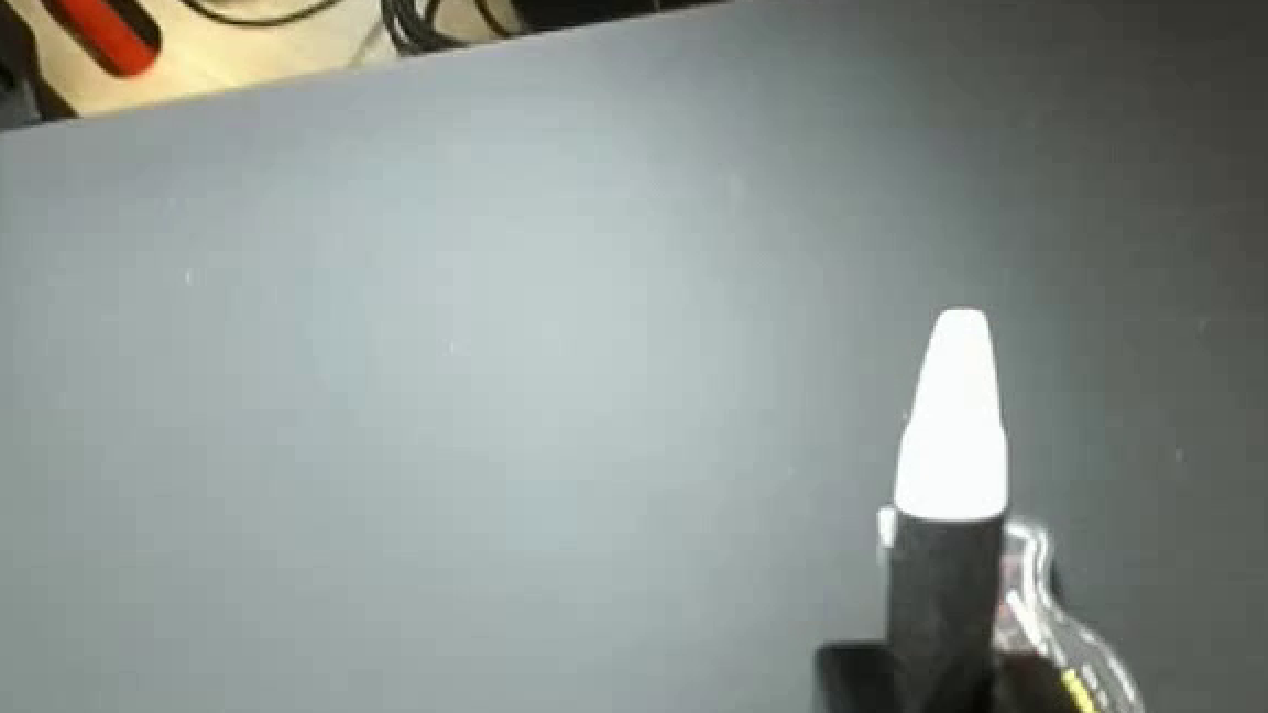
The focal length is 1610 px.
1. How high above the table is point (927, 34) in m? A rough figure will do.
0.00
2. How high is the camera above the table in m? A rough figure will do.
0.40
